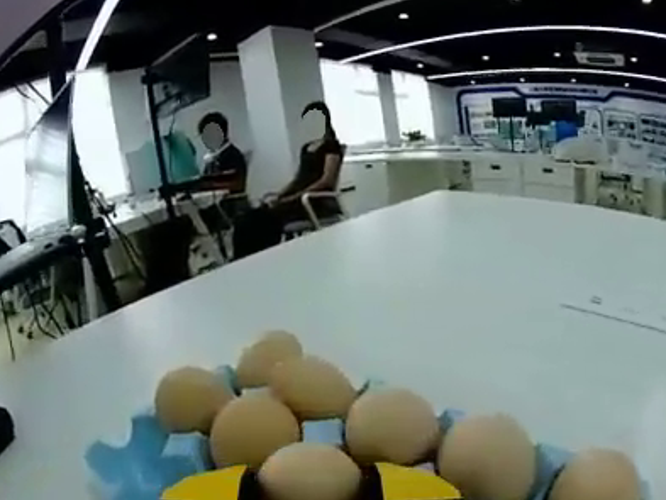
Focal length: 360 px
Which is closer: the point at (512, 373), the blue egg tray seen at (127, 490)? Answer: the blue egg tray seen at (127, 490)
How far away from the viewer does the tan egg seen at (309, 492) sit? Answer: 8.8 cm
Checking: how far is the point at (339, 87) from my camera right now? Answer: 558.8 cm
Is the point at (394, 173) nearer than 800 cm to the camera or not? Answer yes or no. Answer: yes
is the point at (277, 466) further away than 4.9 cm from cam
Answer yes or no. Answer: yes
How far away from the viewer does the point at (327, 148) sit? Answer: 233.8 cm
